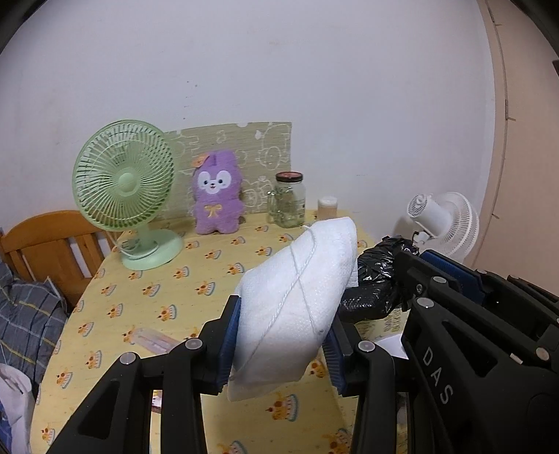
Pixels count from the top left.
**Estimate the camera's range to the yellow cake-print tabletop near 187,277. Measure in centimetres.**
Around 42.7 centimetres.

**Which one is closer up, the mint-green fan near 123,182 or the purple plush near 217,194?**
The nearer one is the mint-green fan.

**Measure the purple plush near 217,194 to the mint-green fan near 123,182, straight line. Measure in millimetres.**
It comes to 261 millimetres.

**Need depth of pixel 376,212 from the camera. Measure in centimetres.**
Close to 78.8 centimetres.

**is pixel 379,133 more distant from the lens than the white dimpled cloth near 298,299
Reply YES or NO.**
YES.

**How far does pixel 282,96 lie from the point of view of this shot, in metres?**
Maybe 0.569 metres.

